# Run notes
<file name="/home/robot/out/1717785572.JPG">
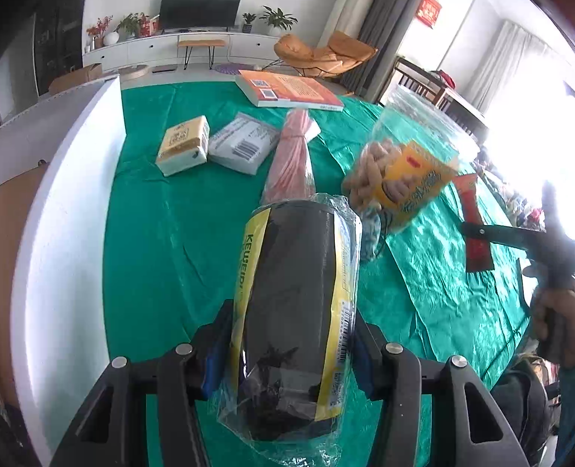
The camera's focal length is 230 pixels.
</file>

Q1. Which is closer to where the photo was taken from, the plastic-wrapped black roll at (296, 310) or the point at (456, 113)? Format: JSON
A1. {"result": "plastic-wrapped black roll at (296, 310)"}

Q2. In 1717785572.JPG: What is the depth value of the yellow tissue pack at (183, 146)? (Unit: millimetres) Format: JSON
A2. {"result_mm": 221}

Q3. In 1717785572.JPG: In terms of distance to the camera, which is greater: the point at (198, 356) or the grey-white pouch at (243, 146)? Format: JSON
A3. {"result": "grey-white pouch at (243, 146)"}

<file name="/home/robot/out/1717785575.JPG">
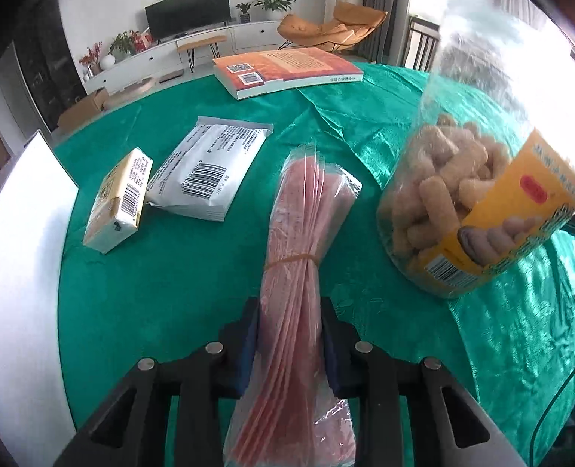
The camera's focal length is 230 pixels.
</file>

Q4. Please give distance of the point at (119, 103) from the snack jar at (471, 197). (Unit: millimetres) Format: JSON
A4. {"result_mm": 2666}

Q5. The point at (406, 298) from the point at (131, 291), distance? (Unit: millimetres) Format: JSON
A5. {"result_mm": 188}

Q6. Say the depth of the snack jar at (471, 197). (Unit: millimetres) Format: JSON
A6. {"result_mm": 78}

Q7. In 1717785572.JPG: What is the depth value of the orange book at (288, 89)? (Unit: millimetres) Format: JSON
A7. {"result_mm": 419}

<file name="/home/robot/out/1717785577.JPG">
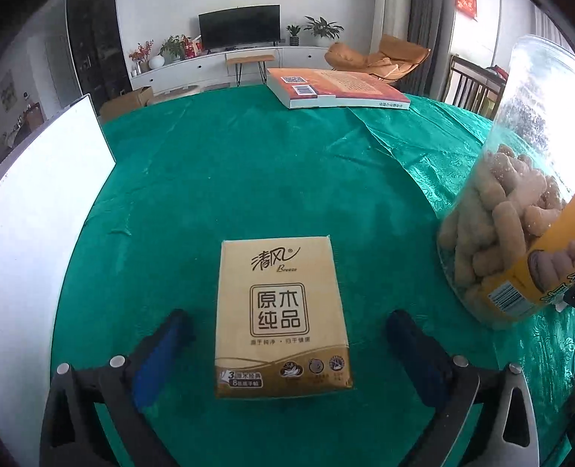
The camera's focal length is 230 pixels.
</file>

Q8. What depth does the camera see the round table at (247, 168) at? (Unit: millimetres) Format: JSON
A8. {"result_mm": 191}

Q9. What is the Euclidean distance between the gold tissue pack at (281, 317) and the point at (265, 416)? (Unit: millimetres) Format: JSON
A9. {"result_mm": 50}

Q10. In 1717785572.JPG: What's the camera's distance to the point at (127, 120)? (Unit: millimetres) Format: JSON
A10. {"result_mm": 285}

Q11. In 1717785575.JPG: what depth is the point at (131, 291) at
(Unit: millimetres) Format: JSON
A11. {"result_mm": 132}

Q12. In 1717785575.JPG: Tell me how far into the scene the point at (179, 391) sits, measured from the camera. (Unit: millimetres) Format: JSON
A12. {"result_mm": 59}

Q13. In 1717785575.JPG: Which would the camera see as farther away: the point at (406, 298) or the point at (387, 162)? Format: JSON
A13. {"result": "point at (387, 162)"}

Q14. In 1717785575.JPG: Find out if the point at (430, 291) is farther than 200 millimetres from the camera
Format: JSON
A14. {"result": false}

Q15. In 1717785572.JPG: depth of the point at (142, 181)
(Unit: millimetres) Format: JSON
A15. {"result_mm": 224}

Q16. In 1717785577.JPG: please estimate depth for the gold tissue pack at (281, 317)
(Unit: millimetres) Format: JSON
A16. {"result_mm": 88}

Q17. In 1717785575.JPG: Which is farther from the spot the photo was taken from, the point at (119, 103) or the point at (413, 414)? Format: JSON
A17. {"result": "point at (119, 103)"}

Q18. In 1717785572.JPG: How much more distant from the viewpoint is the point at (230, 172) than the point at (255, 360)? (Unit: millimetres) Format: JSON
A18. {"result_mm": 186}

